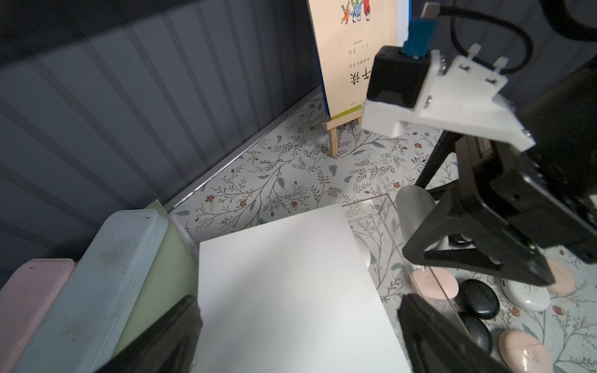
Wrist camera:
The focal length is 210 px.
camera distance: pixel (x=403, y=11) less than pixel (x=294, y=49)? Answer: Yes
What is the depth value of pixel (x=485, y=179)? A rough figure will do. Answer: 0.11 m from the camera.
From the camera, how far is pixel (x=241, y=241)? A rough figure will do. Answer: It's about 0.23 m away.
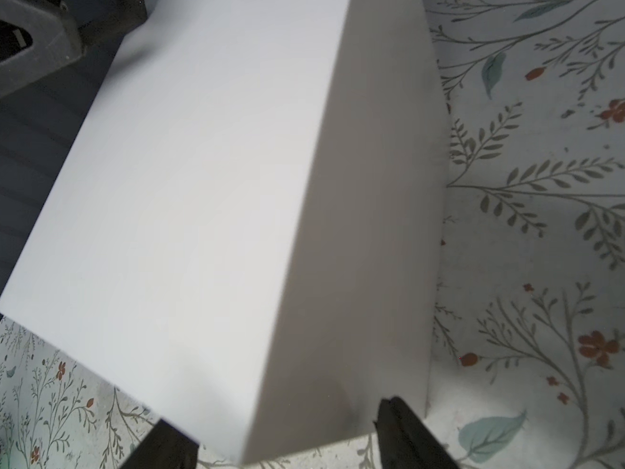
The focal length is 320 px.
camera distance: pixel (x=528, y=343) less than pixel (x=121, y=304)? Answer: No
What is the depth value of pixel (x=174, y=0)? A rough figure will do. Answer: 0.14 m from the camera.
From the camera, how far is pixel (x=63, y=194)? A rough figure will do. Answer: It's about 0.13 m away.
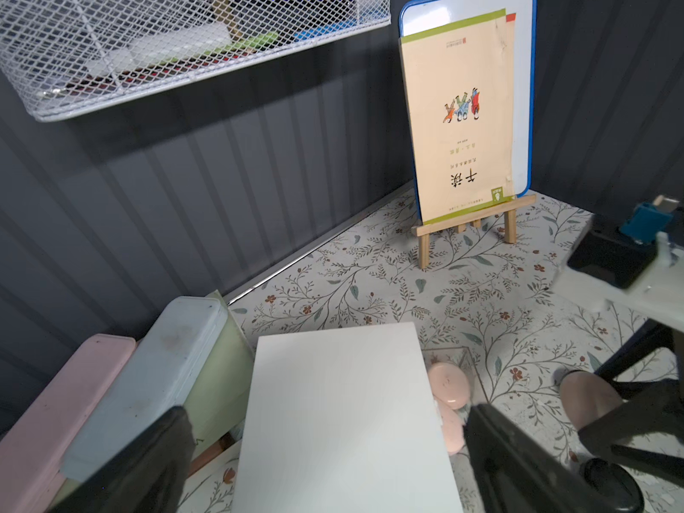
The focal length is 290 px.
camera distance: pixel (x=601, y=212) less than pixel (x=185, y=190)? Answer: No
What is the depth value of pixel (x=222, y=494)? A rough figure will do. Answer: 0.33 m from the camera.
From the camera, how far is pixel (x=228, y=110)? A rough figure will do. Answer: It's about 0.41 m away.
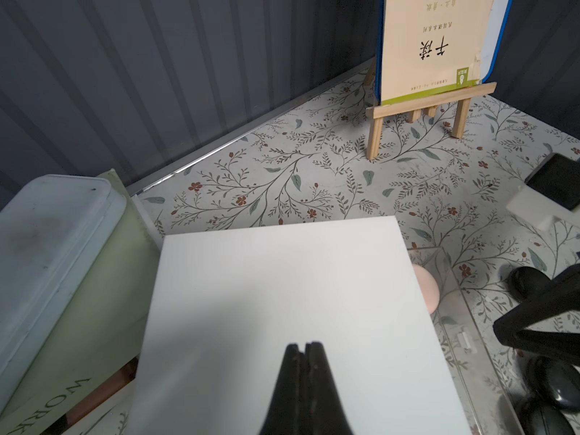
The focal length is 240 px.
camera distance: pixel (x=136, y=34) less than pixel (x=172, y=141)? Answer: Yes
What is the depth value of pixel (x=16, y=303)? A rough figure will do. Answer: 0.17 m from the camera.
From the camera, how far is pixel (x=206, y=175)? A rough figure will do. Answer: It's about 0.39 m away.
